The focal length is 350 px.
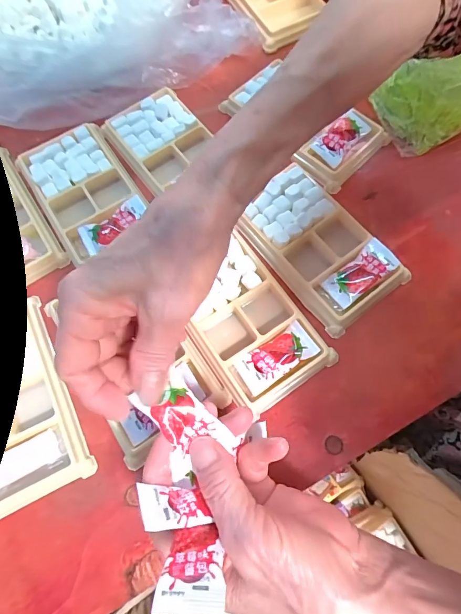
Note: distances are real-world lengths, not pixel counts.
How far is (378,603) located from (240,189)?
189 mm

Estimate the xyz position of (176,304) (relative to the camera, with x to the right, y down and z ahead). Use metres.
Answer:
(-0.024, -0.001, 0.156)

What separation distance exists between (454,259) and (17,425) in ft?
1.14

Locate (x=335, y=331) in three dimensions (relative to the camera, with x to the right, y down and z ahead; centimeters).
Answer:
(7.7, 1.8, 25.5)

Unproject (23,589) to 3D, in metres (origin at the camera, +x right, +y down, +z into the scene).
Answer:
(-0.127, 0.173, 0.215)

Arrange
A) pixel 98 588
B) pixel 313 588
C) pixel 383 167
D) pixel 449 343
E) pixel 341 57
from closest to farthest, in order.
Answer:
pixel 313 588, pixel 341 57, pixel 98 588, pixel 449 343, pixel 383 167

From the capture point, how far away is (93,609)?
210mm

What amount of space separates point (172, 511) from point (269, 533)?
45 millimetres

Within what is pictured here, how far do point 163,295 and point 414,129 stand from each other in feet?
0.94

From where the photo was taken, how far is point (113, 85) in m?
0.33

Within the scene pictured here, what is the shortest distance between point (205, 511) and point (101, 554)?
0.323 ft

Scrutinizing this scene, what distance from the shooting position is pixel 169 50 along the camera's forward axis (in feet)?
1.03

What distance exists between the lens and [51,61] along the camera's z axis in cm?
31.4

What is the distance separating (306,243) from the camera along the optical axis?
0.28 m

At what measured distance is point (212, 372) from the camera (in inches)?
9.70

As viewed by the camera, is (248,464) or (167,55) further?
(167,55)

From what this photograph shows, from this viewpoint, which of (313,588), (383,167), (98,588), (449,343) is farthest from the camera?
(383,167)

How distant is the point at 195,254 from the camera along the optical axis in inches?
5.92

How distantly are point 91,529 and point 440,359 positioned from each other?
0.862ft

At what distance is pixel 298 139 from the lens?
0.18m

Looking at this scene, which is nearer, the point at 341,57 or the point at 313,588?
the point at 313,588

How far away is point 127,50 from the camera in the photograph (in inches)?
12.50

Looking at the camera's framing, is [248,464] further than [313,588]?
Yes
